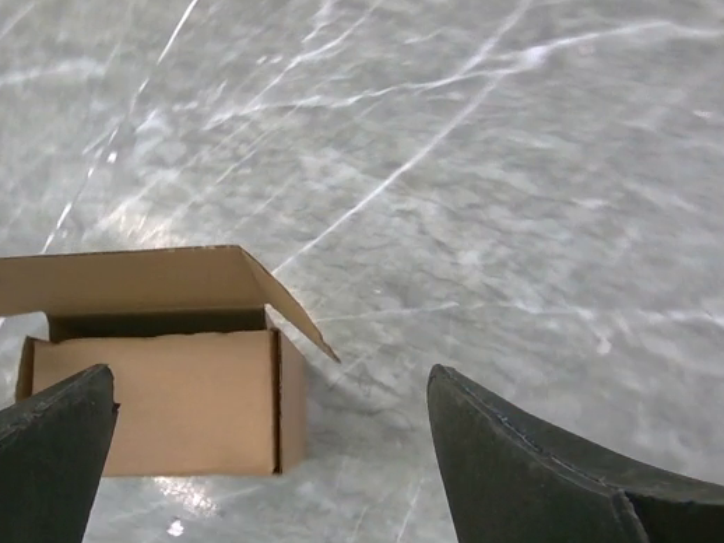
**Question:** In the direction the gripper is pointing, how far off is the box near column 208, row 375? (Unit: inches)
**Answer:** Only counting the approach direction, the box is forward of the fingertip plane by 1.7 inches.

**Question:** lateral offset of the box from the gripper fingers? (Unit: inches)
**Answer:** To be in line with the box, the fingertips should slide 1.1 inches left.

